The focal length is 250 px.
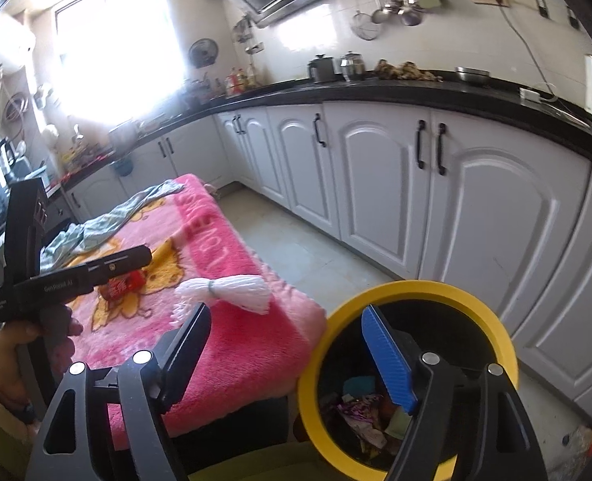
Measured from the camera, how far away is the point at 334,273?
1078mm

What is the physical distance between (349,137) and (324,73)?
74.6 centimetres

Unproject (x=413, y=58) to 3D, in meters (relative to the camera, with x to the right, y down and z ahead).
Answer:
(0.543, -0.824, 0.796)

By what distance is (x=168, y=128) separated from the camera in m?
1.483

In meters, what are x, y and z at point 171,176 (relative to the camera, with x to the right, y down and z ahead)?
(-0.922, -0.478, 1.627)

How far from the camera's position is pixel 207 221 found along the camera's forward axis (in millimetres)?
473

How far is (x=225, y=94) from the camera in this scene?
193.0cm

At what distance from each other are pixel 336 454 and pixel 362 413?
19.0 centimetres

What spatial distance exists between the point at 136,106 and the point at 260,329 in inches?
90.71

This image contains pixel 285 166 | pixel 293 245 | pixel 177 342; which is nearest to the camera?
pixel 177 342

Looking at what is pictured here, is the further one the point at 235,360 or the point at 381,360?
the point at 235,360

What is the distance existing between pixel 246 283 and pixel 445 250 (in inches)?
23.52

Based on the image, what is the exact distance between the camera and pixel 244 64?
6.158 ft

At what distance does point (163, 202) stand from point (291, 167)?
65.5 centimetres

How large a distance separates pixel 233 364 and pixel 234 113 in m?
1.466

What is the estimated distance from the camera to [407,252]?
0.759m

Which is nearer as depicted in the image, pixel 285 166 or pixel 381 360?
pixel 381 360

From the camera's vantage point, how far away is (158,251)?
40.9 centimetres

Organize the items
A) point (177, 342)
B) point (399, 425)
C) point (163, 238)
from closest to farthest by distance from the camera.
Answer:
point (177, 342) < point (399, 425) < point (163, 238)

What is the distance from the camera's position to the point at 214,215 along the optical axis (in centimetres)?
49.2

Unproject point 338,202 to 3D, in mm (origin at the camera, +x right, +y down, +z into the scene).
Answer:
(169, -151, 959)

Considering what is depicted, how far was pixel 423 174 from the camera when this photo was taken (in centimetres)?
56.5

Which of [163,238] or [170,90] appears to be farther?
[170,90]
